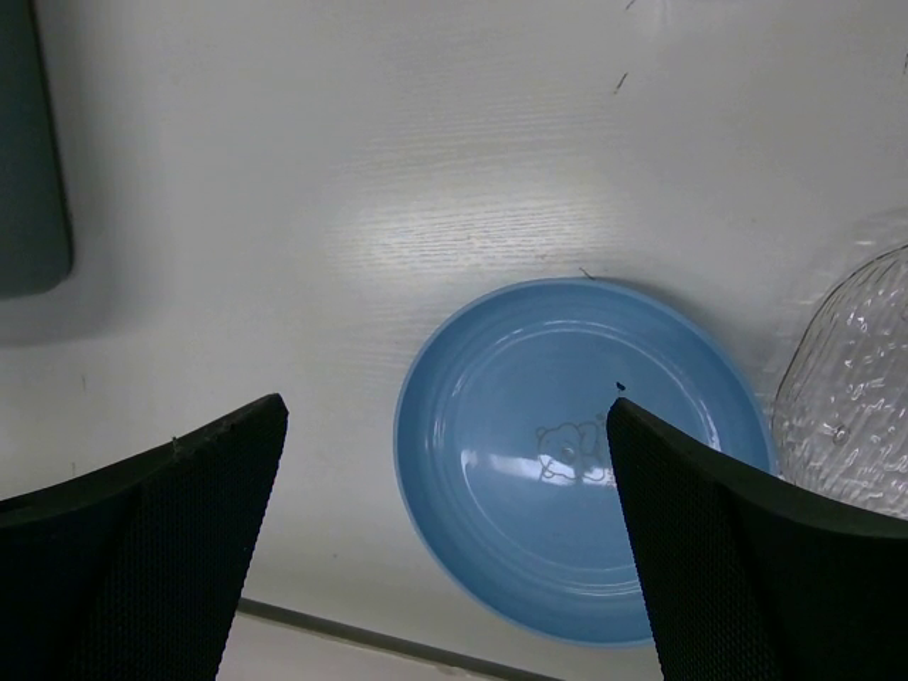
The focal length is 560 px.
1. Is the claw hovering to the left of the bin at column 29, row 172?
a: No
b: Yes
a
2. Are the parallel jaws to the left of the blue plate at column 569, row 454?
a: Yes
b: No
a
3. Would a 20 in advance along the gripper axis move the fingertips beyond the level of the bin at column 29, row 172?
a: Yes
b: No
a
